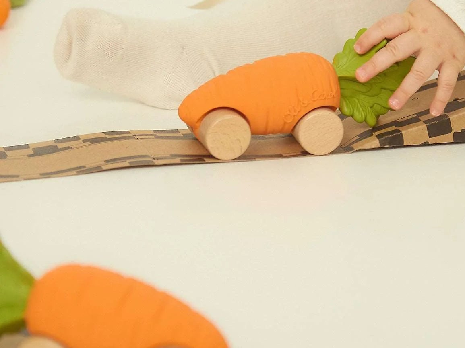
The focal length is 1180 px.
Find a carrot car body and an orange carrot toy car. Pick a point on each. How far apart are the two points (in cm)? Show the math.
Carrot car body: at (117, 320), depth ≈ 54.7 cm
Orange carrot toy car: at (288, 99), depth ≈ 72.4 cm
Offset across the image ≈ 13.4 cm
Depth offset = 72.4 − 54.7 = 17.7 cm
Straight-line distance = √(offset across the image² + depth offset²) = √(13.4² + 17.7²) = 22.2 cm
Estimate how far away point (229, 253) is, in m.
0.634
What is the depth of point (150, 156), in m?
0.727
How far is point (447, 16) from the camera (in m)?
0.753
